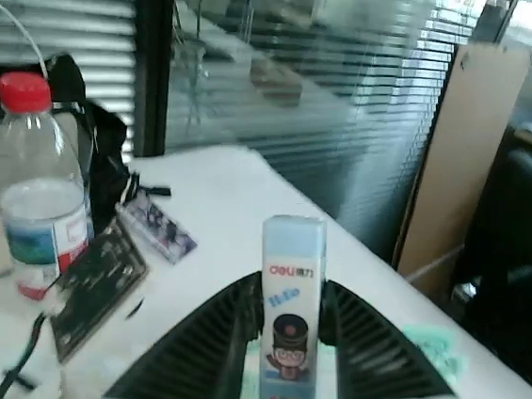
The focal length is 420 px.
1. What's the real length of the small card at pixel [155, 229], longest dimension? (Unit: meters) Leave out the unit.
0.094
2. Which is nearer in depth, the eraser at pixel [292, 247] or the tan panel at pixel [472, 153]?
eraser
